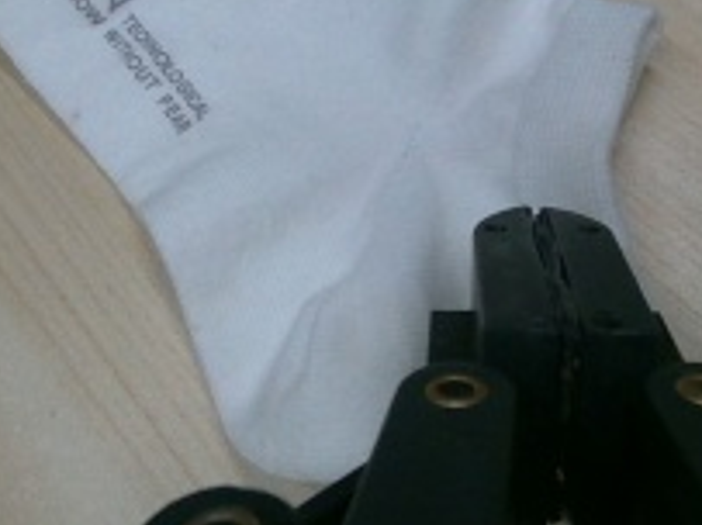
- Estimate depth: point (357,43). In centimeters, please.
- 12.3cm.
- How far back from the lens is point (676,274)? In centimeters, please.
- 11.0cm.
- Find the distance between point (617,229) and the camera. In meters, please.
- 0.107m.
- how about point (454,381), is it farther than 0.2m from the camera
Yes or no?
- No.
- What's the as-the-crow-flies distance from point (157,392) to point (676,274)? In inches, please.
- 3.2in.
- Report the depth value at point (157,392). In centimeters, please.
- 12.2cm.
